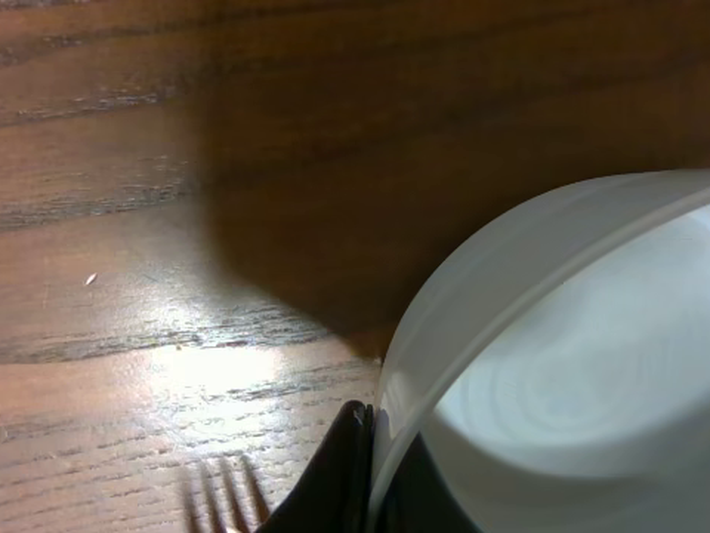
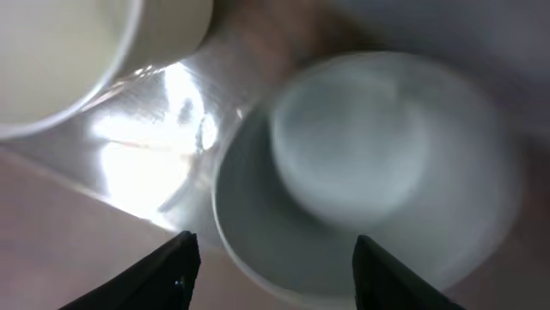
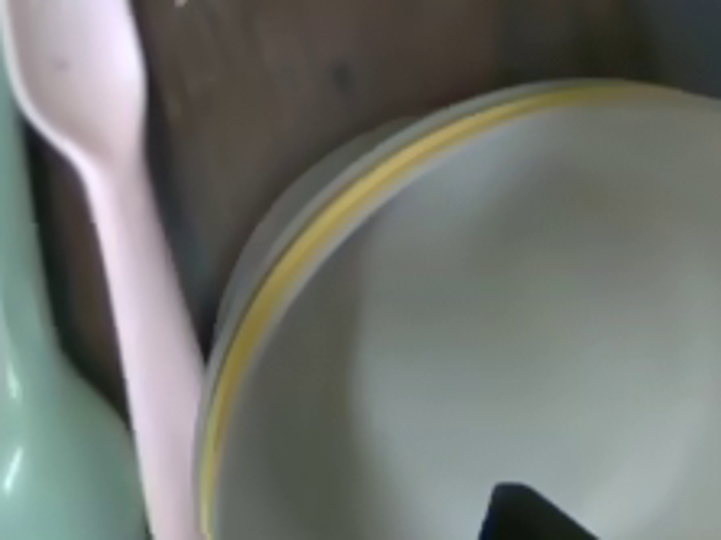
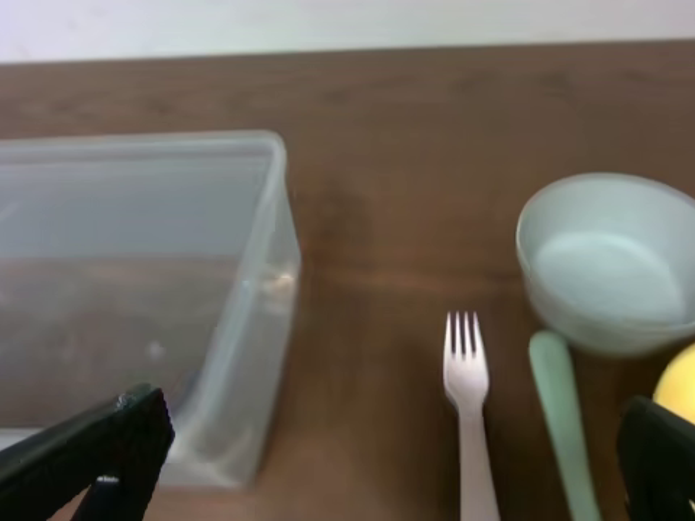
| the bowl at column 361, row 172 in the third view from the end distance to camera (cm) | 17.3 |
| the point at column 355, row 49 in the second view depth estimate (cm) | 14.5 |
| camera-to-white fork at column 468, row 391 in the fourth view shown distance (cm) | 26.1 |
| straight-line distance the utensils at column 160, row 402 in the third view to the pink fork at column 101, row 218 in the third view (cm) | 3.7 |
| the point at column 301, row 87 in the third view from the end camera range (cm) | 15.3 |
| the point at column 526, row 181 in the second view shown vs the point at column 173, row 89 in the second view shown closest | point at column 173, row 89 in the second view shown |
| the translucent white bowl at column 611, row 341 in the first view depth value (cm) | 10.8 |
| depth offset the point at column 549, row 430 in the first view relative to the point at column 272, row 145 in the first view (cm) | 2.4 |
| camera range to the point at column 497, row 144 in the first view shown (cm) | 9.5 |
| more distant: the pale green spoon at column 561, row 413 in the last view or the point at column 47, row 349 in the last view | point at column 47, row 349 in the last view |
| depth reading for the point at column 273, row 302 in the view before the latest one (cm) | 14.9 |
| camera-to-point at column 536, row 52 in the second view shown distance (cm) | 14.6 |
